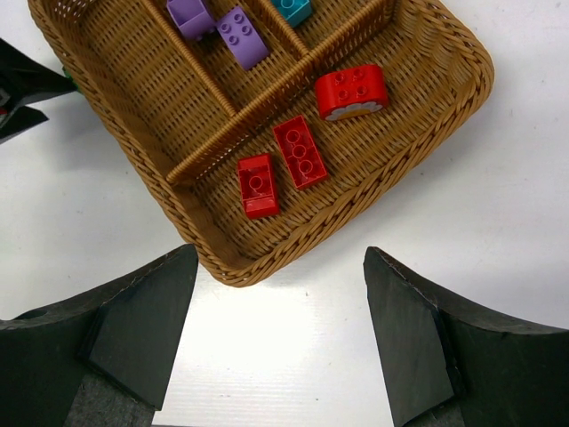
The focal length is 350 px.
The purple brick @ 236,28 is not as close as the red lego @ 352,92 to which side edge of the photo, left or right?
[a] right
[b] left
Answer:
[a] right
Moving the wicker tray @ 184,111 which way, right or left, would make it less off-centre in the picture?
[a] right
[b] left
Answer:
[a] right
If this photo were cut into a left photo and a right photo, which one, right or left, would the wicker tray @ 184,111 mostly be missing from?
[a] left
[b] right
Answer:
[b] right
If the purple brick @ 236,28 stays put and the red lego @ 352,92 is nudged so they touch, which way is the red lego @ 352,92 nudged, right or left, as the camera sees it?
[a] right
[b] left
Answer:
[b] left
